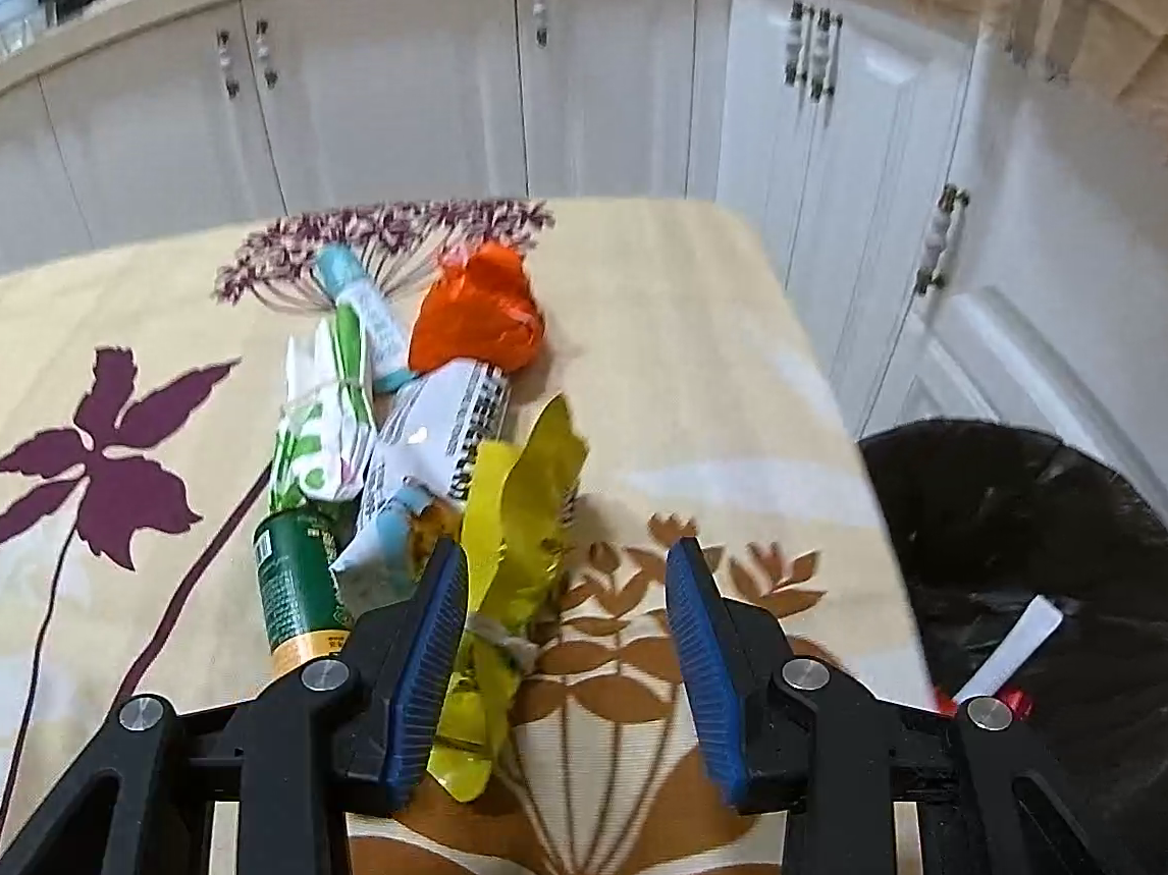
> Does the orange bag fit in 21 millimeters of space side to side? Return a boolean.
false
> What depth would a depth sensor at the camera report for the yellow wrapper in mm?
139 millimeters
> The green can is how far from the camera in mm?
124 millimeters
